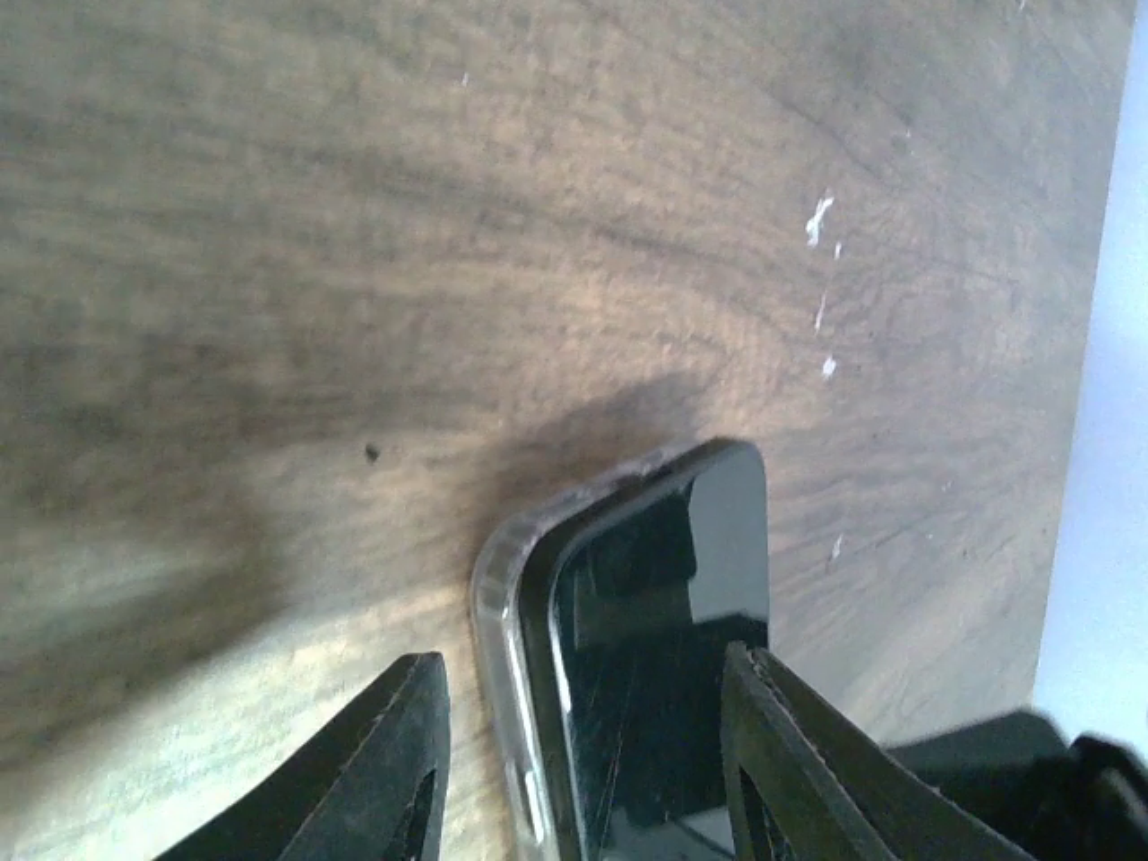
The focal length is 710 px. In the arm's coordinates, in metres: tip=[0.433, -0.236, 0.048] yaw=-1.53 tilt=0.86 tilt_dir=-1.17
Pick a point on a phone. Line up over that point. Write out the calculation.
Phone: at (612, 596)
Where the gripper would land: (426, 617)
Offset right in the picture: about 0.027 m
Offset up in the picture: about 0.000 m
Picture right, in the arm's axes = (cos(yaw), sin(yaw)) = (cos(-1.53), sin(-1.53)) = (0.041, -0.999)
Picture up, in the arm's axes = (-sin(yaw), cos(yaw)) = (0.999, 0.041)
Move = offset right * picture right + offset up * picture up = 0.027 * (0.041, -0.999) + 0.000 * (0.999, 0.041) = (0.001, -0.027) m
Target = tip + move = (0.433, -0.236) + (0.001, -0.027) = (0.434, -0.263) m
Length of the move = sqrt(0.001^2 + (-0.027)^2) = 0.027 m
Already lined up (within 0.02 m)? 0.027 >= 0.02, so no
